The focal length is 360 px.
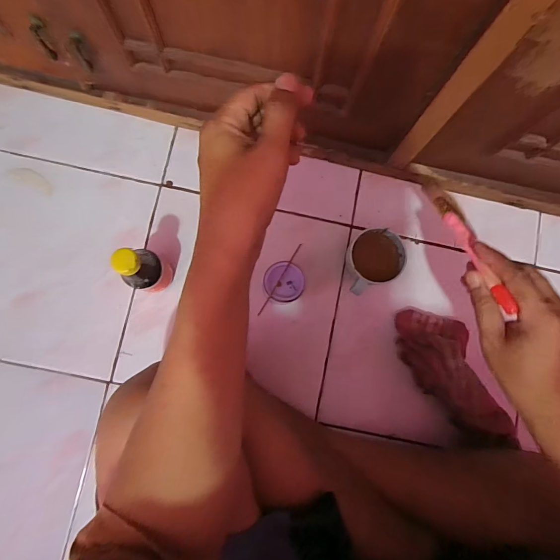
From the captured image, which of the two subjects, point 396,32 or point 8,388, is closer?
point 396,32

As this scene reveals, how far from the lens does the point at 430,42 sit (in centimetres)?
34.6

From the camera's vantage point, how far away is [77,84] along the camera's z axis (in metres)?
0.515

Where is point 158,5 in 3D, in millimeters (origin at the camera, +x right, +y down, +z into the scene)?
(-123, -276, 363)

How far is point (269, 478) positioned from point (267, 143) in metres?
0.308

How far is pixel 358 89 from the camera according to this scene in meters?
0.420

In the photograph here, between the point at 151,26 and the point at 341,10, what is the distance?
0.203m

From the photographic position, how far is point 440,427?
1.746ft

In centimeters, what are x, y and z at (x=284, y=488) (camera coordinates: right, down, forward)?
(0.4, 20.9, 36.2)

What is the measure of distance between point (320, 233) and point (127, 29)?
1.138 ft

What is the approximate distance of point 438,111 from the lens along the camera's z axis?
40.1 cm

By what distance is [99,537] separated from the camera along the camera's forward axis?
25.6 cm

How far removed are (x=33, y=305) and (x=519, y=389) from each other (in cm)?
59.1

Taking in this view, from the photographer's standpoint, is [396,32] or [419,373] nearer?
[396,32]

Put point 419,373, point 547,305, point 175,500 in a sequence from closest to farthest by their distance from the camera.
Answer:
point 175,500, point 547,305, point 419,373

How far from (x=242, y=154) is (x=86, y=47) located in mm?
365

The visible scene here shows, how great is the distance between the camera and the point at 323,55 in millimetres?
374

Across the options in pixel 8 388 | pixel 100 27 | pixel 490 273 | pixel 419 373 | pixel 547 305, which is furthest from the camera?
pixel 8 388

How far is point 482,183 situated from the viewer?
546mm

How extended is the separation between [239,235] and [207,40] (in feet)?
0.994

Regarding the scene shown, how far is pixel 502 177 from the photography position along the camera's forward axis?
0.517 m

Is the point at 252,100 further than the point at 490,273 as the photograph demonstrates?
No

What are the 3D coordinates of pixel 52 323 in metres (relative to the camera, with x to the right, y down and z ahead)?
(-0.322, 0.062, 0.511)
